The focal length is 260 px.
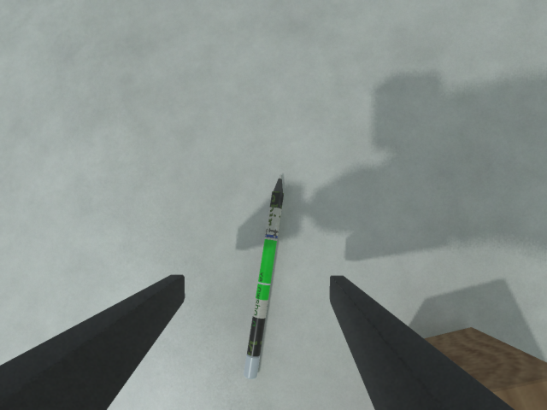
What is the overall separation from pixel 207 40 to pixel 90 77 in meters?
0.135

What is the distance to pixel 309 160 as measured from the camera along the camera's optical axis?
0.205 meters

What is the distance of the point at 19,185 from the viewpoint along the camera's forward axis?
263 millimetres

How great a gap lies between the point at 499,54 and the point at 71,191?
379 millimetres

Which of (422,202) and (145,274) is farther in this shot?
(145,274)

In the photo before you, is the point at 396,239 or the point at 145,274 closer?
the point at 396,239

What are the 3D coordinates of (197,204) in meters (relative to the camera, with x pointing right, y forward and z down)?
(-0.064, 0.217, 0.000)

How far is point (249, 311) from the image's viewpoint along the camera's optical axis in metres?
0.190

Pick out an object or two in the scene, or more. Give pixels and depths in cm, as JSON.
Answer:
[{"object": "block", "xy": [497, 366], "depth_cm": 11.2}, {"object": "pen", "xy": [264, 283], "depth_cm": 18.3}]

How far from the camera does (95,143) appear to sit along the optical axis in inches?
10.01

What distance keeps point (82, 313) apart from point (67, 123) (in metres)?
0.190

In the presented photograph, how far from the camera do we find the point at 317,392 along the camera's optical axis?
0.560 feet

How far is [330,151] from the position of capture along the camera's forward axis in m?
0.203

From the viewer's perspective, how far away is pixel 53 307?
22.6cm

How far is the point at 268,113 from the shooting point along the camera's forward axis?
221 millimetres

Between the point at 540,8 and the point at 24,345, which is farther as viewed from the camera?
the point at 24,345

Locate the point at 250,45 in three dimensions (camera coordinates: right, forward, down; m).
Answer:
(-0.021, 0.239, -0.148)

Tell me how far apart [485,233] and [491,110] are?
0.089 m
